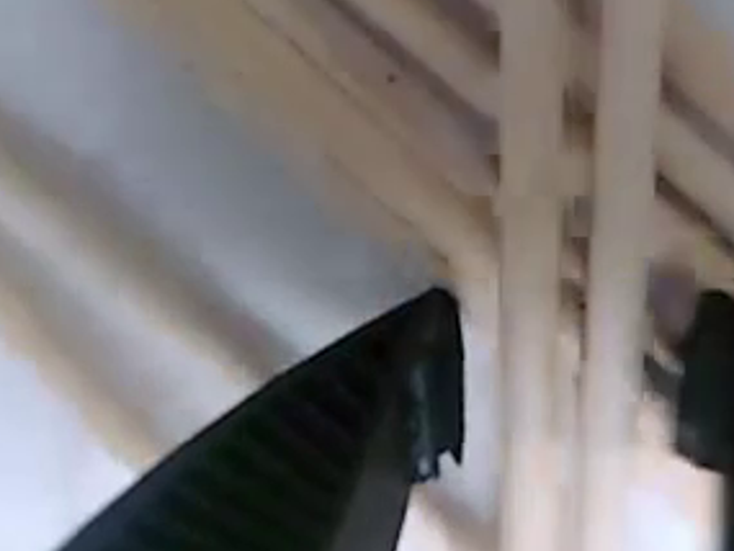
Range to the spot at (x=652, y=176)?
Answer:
5.1 inches
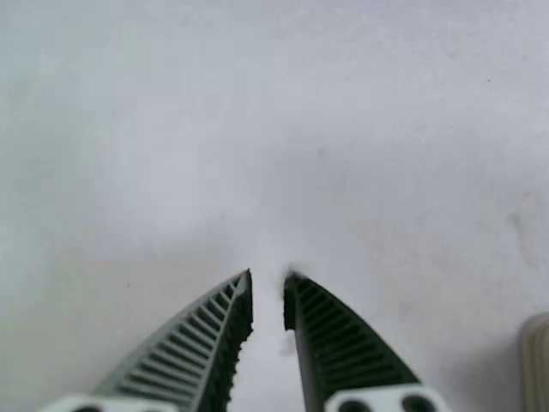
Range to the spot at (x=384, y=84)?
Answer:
7.7 inches
